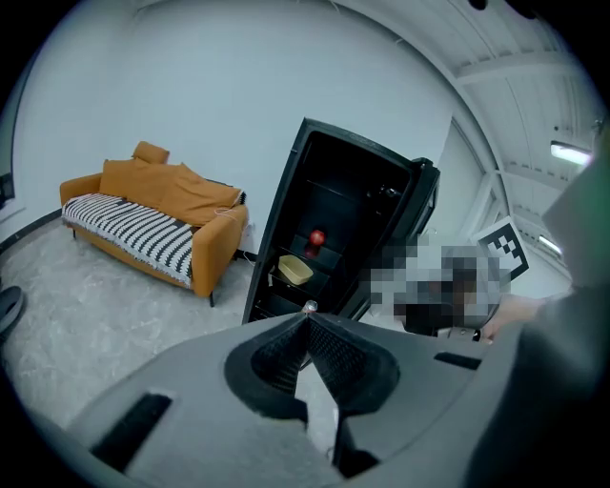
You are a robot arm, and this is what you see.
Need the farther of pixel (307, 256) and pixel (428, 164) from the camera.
Pixel (307, 256).

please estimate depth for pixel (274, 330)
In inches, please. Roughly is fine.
It's about 3 in away.

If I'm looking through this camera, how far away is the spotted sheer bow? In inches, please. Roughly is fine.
This photo doesn't show any spotted sheer bow.

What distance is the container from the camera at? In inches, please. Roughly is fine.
Maybe 26 in.

